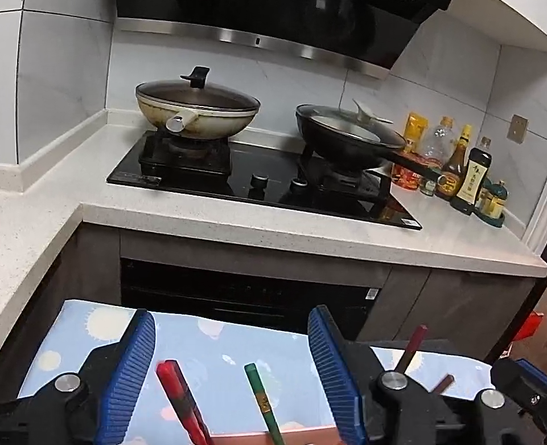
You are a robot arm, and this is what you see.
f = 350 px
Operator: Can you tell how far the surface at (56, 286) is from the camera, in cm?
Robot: Around 50.2 cm.
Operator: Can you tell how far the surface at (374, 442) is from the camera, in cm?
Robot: Around 6.4 cm.
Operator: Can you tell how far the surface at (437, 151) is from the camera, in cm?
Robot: Around 119.2 cm.
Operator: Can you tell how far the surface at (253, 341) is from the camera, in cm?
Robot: Around 45.8 cm.
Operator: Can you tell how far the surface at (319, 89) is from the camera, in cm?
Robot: Around 112.2 cm.
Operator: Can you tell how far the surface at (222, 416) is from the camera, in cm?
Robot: Around 35.8 cm.
